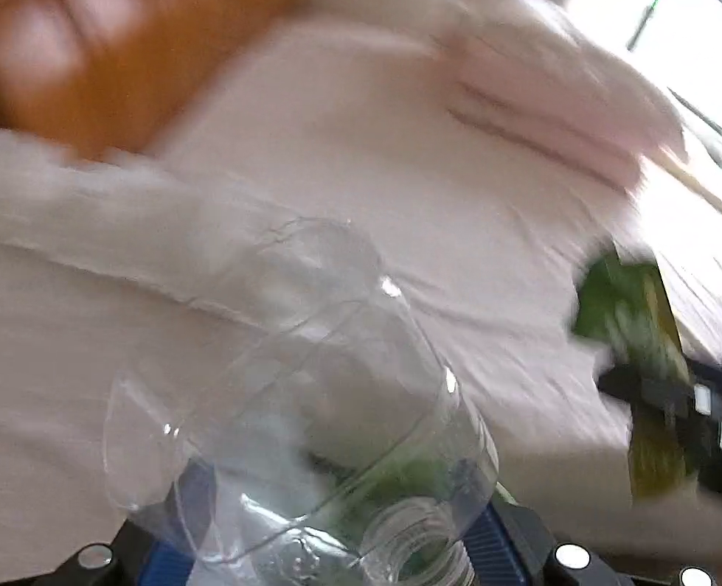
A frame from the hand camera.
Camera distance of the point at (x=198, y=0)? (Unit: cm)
Approximately 77.5 cm
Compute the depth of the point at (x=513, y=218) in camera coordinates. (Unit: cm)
Approximately 92.9 cm
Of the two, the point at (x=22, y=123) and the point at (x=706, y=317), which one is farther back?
The point at (x=706, y=317)
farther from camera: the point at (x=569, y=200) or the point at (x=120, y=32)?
The point at (x=569, y=200)
